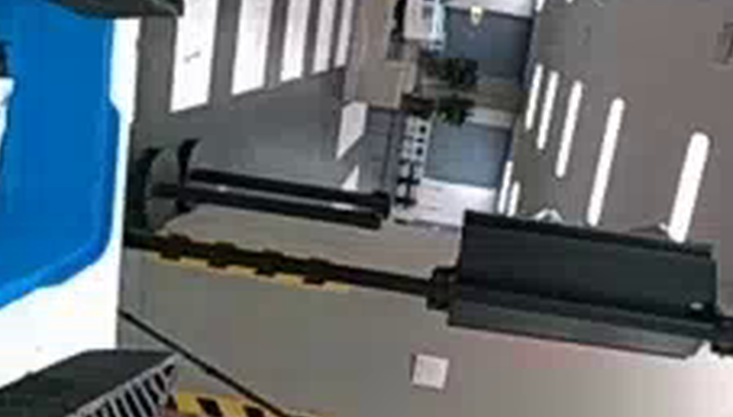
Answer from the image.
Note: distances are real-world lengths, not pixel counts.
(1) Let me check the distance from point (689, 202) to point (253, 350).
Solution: 2963 mm.
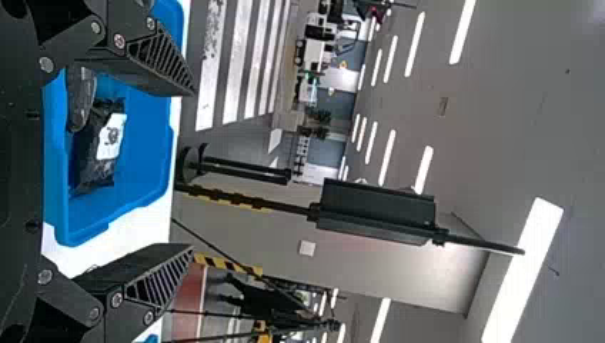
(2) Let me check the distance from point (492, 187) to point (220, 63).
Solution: 2821 mm.
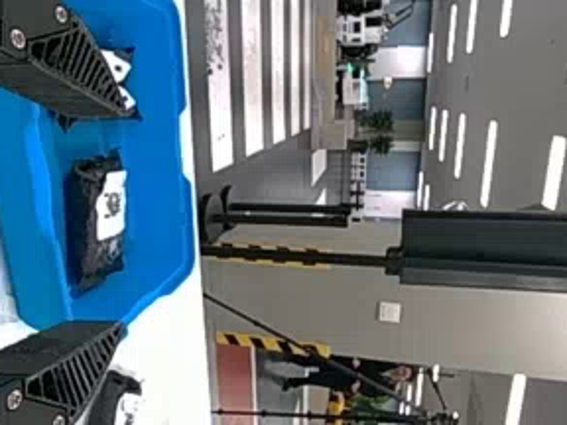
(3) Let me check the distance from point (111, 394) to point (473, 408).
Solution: 6850 mm.
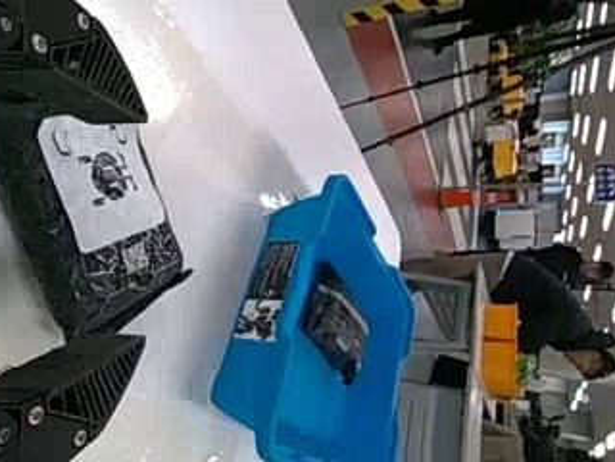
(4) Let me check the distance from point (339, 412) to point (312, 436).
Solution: 63 mm.
